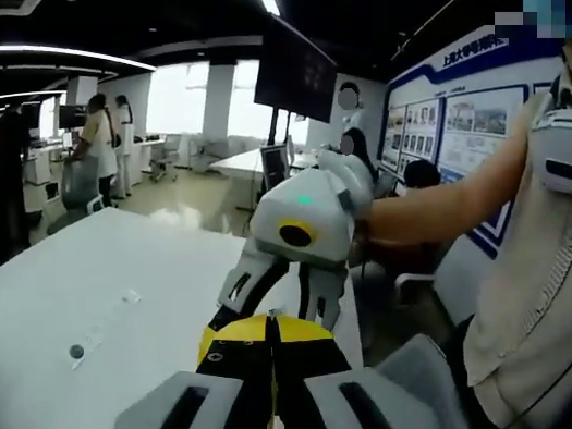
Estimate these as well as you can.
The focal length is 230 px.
Would you say the surface at (214, 82) is behind the surface at (217, 164), depth-wise, from the camera's view? -> yes
Tell me the distance from the camera to the surface at (389, 133). (Unit: m) -> 3.80m from the camera.
Find the distance between the surface at (361, 205) and the camera. (Unit: m) -> 0.16m.
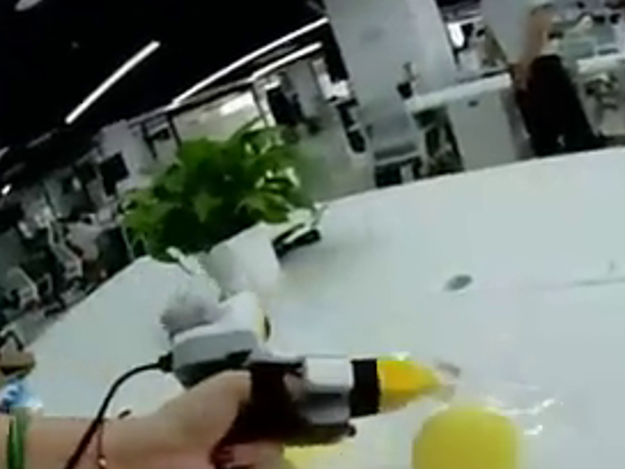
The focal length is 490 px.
Would you say the surface at (233, 70) is behind the surface at (207, 412), depth-wise, from the camera's view? -> yes
Tell me the distance from the camera to the surface at (460, 201). (Unit: m) -> 0.98m from the camera.
Find the distance between the surface at (389, 373) and the camera. (Unit: m) -> 0.31m.
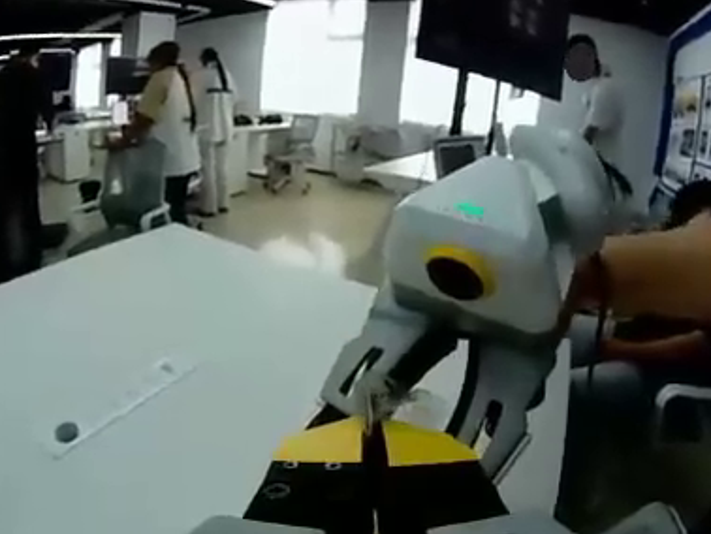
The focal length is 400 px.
Would you say the surface at (228, 198) is behind the surface at (173, 459), depth-wise, from the camera's view? -> yes
Tell me the distance from the camera to the surface at (228, 93). (Unit: m) -> 3.34m from the camera.
Find the distance between the surface at (456, 187) and the camera. (Unit: m) -> 0.14m.
